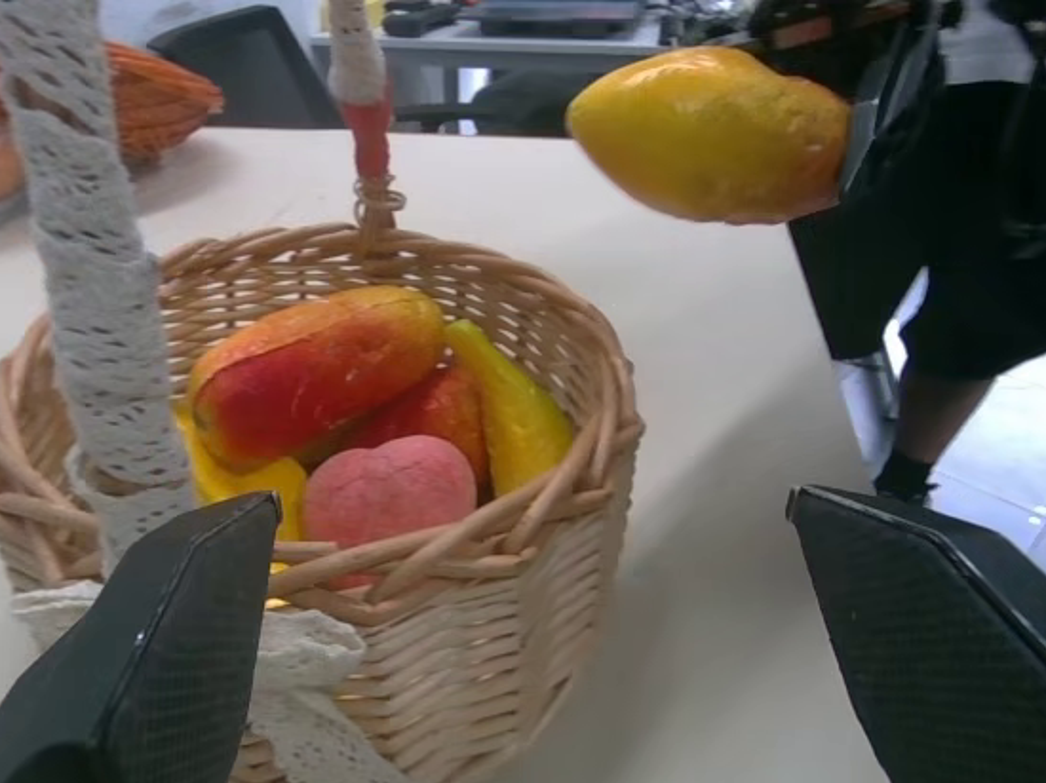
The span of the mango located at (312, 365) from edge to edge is 43mm.
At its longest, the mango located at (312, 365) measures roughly 97mm.
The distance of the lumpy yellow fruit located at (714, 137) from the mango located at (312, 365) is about 138mm.
